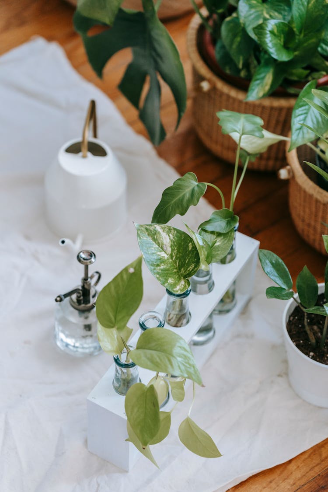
**Please identify which of the clear glass bottle at (79,313) and the plant cutting in water at (150,358) is nearest the camera.**
The plant cutting in water.

**Quick one: the white propagation stand or the woven rattan basket at (234,103), which is farther out from the camera?**
The woven rattan basket.

**is the surface at (214,75) closer than 250 cm to the camera
Answer yes or no.**
Yes.

**What's the z-distance of the surface at (254,173) from the camera?**
143 cm.

**How far does the camera sit from the surface at (284,404)?**
118 cm.

**Under 290 cm from the camera, the surface at (266,195)? Answer yes or no.**
Yes.

